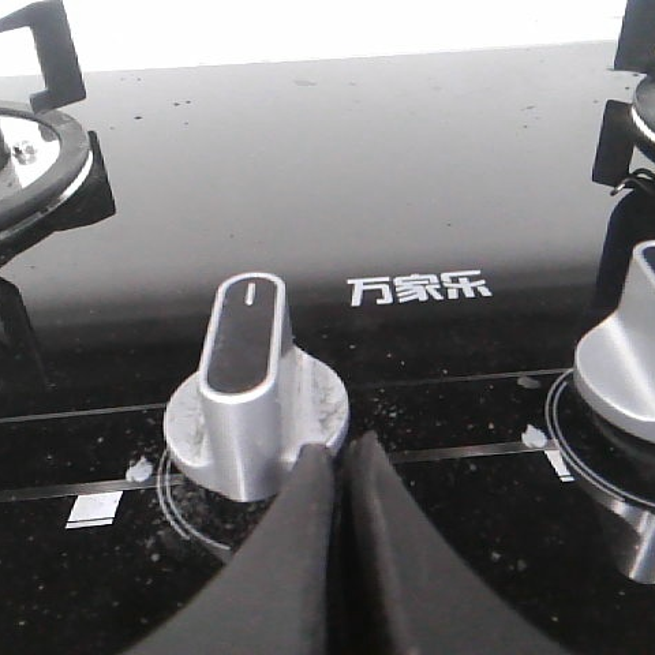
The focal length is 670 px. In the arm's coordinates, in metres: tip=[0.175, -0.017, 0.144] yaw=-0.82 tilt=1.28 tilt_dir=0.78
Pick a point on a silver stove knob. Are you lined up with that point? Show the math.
Silver stove knob: pixel (251, 390)
Where the gripper would land if lowered straight down: (349, 616)
Gap right in the picture ≈ -0.017 m
Gap up in the picture ≈ 0.023 m
Picture right, in the arm's axes = (cos(yaw), sin(yaw)) = (cos(-0.82), sin(-0.82)) = (0.682, -0.731)
Picture up, in the arm's axes = (-sin(yaw), cos(yaw)) = (0.731, 0.682)
Move = gap right * picture right + gap up * picture up = -0.017 * (0.682, -0.731) + 0.023 * (0.731, 0.682) = (0.005, 0.028) m
Goal = tip + move = (0.175, -0.017) + (0.005, 0.028) = (0.180, 0.011) m
Distance to move = sqrt(0.005^2 + 0.028^2) = 0.028 m
Lined up (within 0.02 m)? 0.028 >= 0.02, so no
